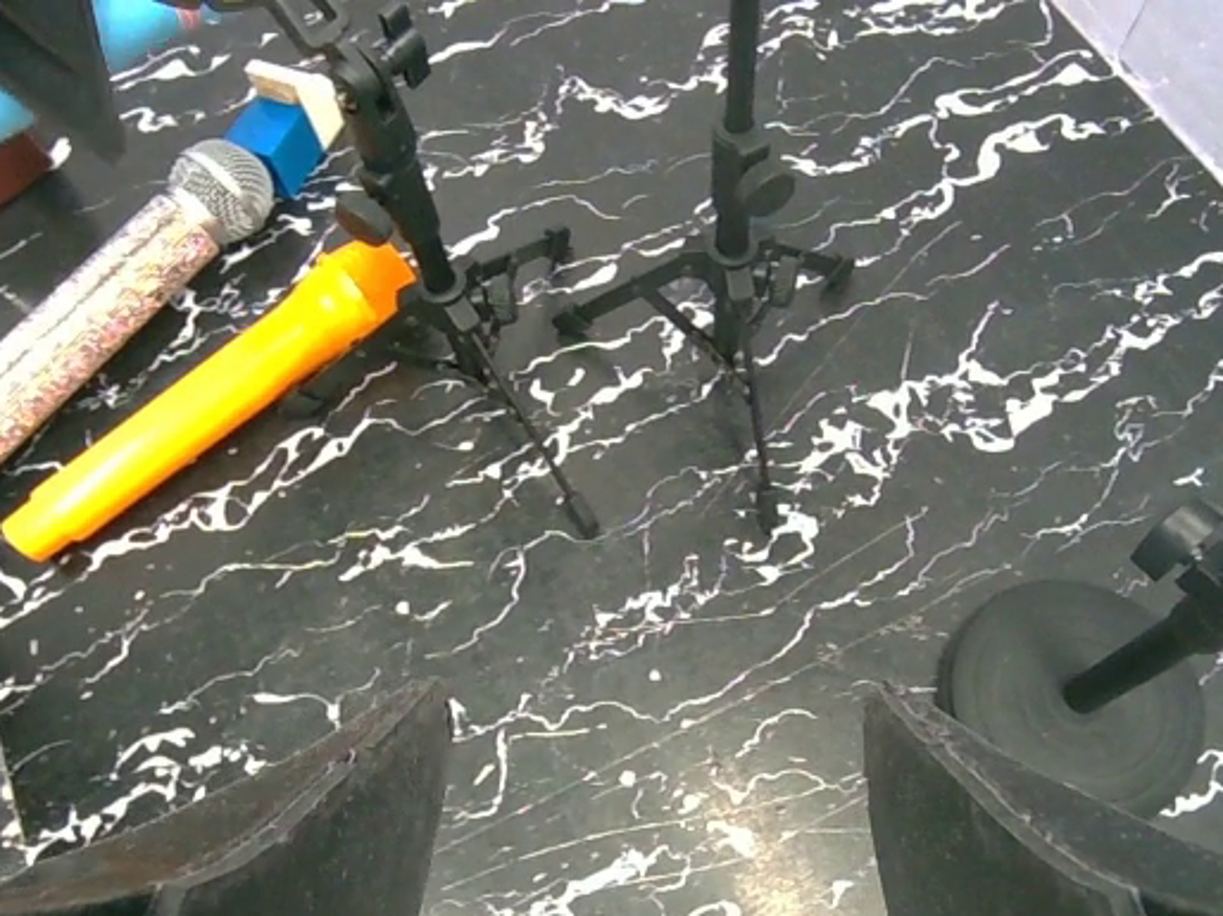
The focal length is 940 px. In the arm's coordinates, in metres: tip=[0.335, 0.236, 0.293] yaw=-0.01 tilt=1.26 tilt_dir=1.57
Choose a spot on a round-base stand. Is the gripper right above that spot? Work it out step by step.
Round-base stand: pixel (1129, 755)
Spot straight below the gripper: (674, 873)
Offset right in the picture ≈ 0.199 m
Offset up in the picture ≈ 0.048 m
Picture right, in the arm's axes = (cos(yaw), sin(yaw)) = (cos(-0.01), sin(-0.01)) = (1.000, -0.010)
Picture up, in the arm's axes = (-sin(yaw), cos(yaw)) = (0.010, 1.000)
Move = offset right * picture right + offset up * picture up = 0.199 * (1.000, -0.010) + 0.048 * (0.010, 1.000) = (0.199, 0.046) m
Goal = tip + move = (0.335, 0.236) + (0.199, 0.046) = (0.534, 0.282) m
Distance to move = sqrt(0.199^2 + 0.046^2) = 0.204 m
Lined up (within 0.02 m)? 0.204 >= 0.02, so no
